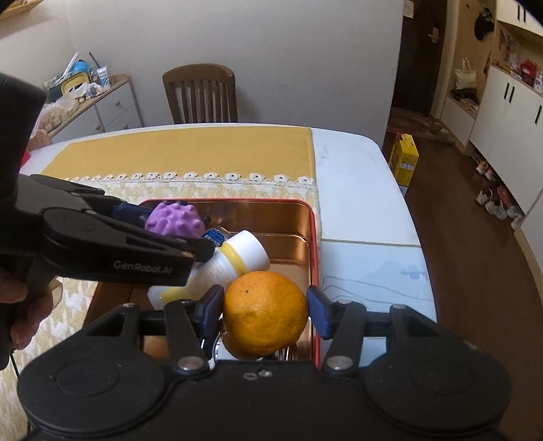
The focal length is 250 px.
> The brown wooden chair @ <200, 95> is further than the round orange fruit @ <265, 313> by how much?
Options: 912 millimeters | 1805 millimeters | 7069 millimeters | 3573 millimeters
912 millimeters
> Distance, pixel <438, 135> to pixel <308, 96>?
Options: 2950 millimeters | 1764 millimeters
1764 millimeters
> How far away from the viewer does the white table @ <353, 176> sit?
Options: 815 millimeters | 363 millimeters | 1220 millimeters | 544 millimeters
363 millimeters
> In this image, which is closer: pixel <308, 96> or the white cap @ <250, 250>?
Options: the white cap @ <250, 250> | pixel <308, 96>
the white cap @ <250, 250>
> Which is at less depth: pixel <184, 276> or pixel <251, 182>?
Options: pixel <184, 276> | pixel <251, 182>
pixel <184, 276>
> Which is closer: pixel <269, 246>, pixel <438, 135>?
Options: pixel <269, 246> | pixel <438, 135>
pixel <269, 246>
